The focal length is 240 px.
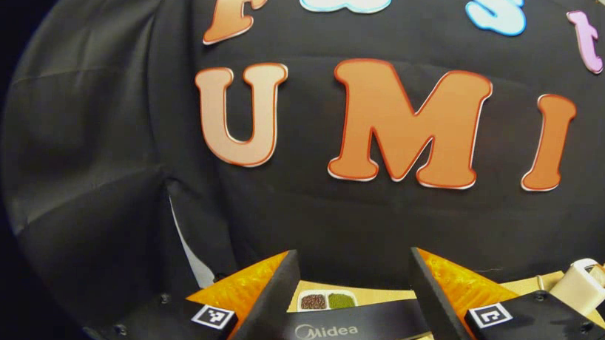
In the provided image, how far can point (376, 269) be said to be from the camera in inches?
24.88

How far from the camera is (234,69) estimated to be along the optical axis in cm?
58.0

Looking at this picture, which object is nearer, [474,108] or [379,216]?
[474,108]

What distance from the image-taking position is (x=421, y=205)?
1.720 feet

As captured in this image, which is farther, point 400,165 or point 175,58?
point 175,58

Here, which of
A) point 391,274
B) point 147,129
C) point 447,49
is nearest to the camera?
point 447,49

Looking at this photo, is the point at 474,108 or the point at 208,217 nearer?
the point at 474,108

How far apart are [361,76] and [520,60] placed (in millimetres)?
424

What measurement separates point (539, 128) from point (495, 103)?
0.163 meters

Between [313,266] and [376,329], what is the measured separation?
0.646 m

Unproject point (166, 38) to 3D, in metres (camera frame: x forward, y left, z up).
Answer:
(0.628, 0.528, 0.512)

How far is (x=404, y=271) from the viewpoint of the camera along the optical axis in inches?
23.76

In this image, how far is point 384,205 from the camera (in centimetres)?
55.7

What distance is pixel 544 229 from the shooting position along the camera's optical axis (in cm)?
41.1

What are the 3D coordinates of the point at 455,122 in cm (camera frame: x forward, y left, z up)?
(43.5, -33.8, 12.0)

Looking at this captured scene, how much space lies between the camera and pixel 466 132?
0.434m

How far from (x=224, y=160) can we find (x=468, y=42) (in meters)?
0.759

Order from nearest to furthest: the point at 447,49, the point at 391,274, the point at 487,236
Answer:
the point at 447,49 < the point at 487,236 < the point at 391,274

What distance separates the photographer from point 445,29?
0.378 metres

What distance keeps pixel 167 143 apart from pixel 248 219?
0.424 metres

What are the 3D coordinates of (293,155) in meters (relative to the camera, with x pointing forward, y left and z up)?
(0.599, 0.022, 0.041)

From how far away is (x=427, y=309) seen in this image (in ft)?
0.297

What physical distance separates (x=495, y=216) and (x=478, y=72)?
43.1 cm
